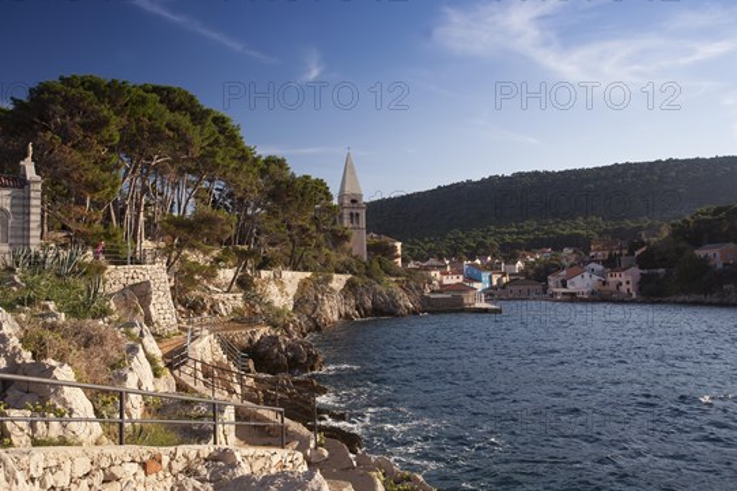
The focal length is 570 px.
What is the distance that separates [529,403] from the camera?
2018 centimetres

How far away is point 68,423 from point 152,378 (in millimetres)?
3806

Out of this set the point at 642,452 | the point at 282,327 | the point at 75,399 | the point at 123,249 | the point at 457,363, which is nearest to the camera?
the point at 75,399

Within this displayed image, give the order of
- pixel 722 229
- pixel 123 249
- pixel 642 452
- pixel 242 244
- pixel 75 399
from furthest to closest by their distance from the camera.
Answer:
pixel 722 229, pixel 242 244, pixel 123 249, pixel 642 452, pixel 75 399

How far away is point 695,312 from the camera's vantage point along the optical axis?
62.5 metres

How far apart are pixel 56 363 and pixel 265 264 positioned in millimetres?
39447

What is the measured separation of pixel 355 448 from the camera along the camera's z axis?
14.0 metres

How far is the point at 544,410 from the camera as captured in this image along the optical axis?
756 inches

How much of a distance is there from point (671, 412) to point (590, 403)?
2.48 m

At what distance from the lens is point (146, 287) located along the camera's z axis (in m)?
20.4

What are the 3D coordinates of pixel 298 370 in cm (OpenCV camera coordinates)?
(-321, 572, 2610)

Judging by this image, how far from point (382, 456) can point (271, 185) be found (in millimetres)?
31402

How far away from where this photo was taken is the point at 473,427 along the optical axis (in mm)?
17088

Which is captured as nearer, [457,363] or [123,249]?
[123,249]

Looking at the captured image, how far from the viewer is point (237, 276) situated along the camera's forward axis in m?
38.5

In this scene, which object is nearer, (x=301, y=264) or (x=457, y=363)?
(x=457, y=363)

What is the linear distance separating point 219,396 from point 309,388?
303 inches

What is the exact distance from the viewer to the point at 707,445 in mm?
15457

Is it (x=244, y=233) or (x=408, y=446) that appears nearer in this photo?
(x=408, y=446)

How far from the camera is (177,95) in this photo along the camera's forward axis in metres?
32.3

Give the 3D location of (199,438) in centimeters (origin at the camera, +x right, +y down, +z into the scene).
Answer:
(-233, 266, 784)

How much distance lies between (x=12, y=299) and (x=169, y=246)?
1771 centimetres

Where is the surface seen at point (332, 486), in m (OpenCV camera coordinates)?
(-0.44, 2.90, 6.89)
